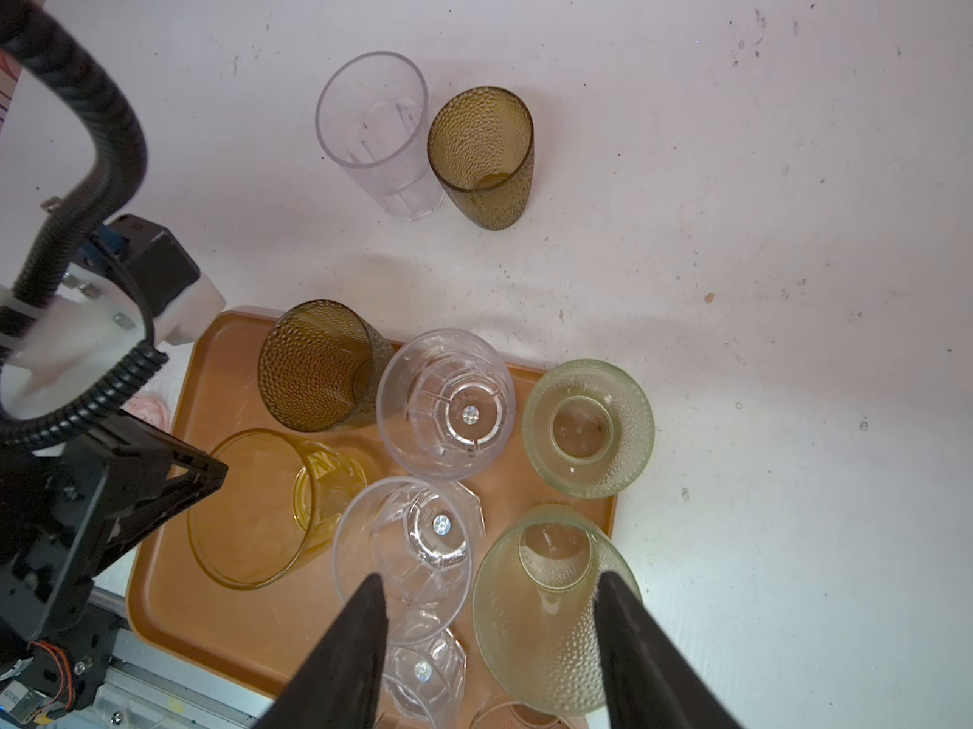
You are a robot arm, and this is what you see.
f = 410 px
**Could you estimate how far the orange-brown plastic tray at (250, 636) is from the fingertips of the gripper?
1) 74.6 centimetres 2) 34.1 centimetres**
2)

**Please estimate the fingertips' distance from the olive tumbler at (481, 130).
1) 136.9 centimetres 2) 30.2 centimetres 3) 64.3 centimetres 4) 14.2 centimetres**
2)

